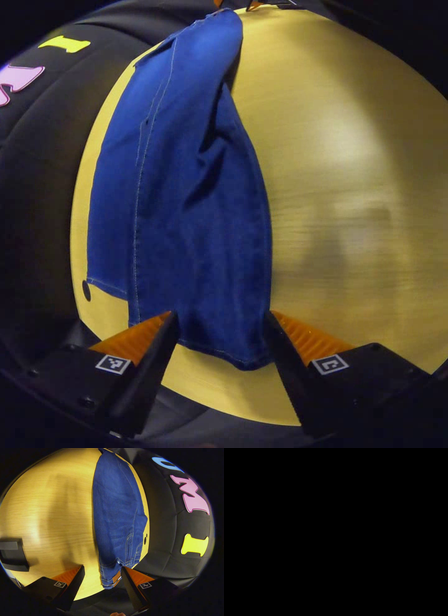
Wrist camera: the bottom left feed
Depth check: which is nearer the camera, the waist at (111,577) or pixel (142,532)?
waist at (111,577)

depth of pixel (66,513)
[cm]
10.1

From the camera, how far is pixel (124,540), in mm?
215

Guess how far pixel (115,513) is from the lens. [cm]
18.3

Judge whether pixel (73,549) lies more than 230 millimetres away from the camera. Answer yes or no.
no

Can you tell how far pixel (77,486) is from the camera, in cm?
10.8

